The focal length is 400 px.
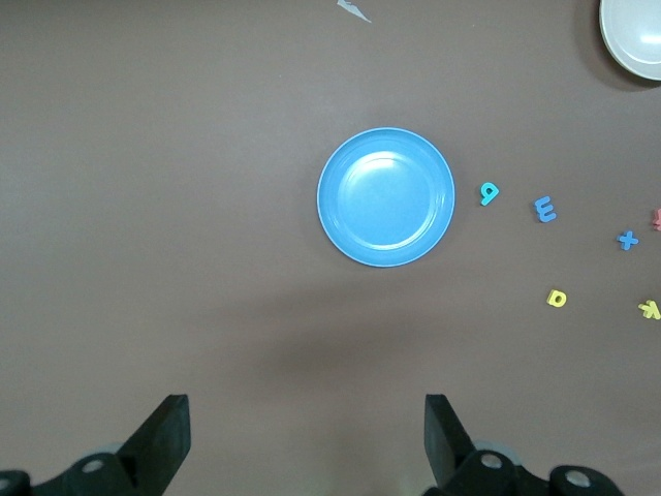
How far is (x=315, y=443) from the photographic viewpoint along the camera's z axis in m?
0.647

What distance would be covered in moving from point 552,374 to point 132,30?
0.814 meters

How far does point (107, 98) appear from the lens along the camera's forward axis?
1.852ft

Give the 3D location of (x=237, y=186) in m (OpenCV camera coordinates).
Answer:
(-0.142, -0.097, 0.586)

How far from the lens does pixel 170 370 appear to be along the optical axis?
625 millimetres

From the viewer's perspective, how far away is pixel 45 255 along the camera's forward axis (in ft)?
1.952

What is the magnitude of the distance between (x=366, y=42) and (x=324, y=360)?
0.473 m

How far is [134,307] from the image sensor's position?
609 mm

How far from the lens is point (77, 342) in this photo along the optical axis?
2.019ft

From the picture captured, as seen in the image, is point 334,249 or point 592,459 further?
point 592,459

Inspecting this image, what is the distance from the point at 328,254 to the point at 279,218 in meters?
0.091

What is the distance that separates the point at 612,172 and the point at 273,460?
69.5 centimetres

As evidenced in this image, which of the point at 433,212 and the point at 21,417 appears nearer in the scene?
the point at 433,212

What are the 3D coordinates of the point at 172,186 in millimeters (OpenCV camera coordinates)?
(-235, -97, 584)

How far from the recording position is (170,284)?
0.605m

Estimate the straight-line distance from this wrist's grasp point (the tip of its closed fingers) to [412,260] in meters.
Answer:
0.441

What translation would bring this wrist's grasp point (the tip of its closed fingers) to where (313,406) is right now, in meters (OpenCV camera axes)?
(-0.022, 0.184, 0.474)

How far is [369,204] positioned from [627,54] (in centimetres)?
41.8

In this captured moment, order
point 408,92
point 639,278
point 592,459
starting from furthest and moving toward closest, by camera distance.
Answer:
point 592,459 → point 639,278 → point 408,92

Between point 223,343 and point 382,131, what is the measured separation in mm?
396

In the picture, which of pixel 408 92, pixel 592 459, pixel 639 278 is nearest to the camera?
pixel 408 92

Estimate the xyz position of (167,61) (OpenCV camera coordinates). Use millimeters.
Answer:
(-234, -269, 559)

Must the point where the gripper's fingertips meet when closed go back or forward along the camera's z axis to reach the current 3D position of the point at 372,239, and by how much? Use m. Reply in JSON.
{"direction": "forward", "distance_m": 0.429}

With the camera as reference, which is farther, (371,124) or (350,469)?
(350,469)

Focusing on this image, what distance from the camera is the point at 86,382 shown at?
625 millimetres

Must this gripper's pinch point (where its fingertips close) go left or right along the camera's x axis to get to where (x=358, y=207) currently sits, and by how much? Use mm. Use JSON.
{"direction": "right", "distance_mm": 47}

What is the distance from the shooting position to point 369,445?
650 millimetres
